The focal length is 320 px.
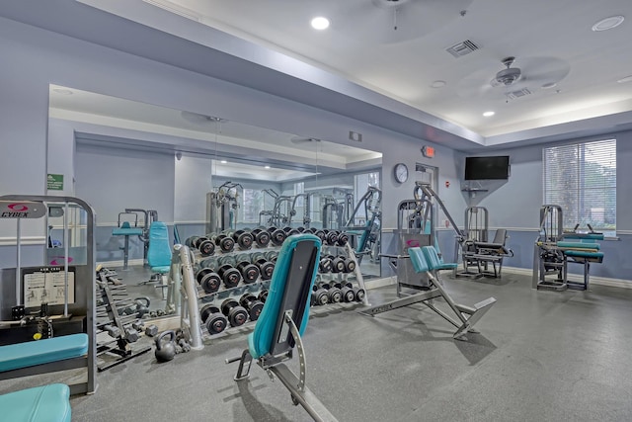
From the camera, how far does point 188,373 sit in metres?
2.31

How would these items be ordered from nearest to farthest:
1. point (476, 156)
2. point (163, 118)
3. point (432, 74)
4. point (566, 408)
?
1. point (566, 408)
2. point (163, 118)
3. point (432, 74)
4. point (476, 156)

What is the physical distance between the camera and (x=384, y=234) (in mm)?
5574

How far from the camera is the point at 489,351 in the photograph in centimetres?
271

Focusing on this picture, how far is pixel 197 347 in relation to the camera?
2736 millimetres

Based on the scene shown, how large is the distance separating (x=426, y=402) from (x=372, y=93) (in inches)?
146

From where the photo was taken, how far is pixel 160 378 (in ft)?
7.34

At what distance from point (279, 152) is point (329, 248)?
159 centimetres

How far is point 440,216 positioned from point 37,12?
6.82 m

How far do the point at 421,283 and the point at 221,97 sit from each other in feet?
11.5

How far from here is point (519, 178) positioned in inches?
271

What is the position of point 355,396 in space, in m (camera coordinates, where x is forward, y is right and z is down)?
(2.00, 0.25, 1.17)

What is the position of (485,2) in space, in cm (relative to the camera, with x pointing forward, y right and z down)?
(282, 151, -186)

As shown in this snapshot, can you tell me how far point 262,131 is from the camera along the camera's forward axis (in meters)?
3.98

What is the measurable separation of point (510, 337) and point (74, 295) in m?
3.68

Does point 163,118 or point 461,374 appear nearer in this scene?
point 461,374

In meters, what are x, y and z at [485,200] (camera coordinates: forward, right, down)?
(7.43, 3.97, -0.25)

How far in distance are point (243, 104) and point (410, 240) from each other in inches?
120

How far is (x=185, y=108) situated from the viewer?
3332 millimetres

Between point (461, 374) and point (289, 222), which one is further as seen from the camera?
point (289, 222)

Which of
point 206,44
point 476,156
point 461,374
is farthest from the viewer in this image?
point 476,156

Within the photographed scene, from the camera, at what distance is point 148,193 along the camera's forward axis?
3535 millimetres

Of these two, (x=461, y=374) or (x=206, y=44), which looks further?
(x=206, y=44)
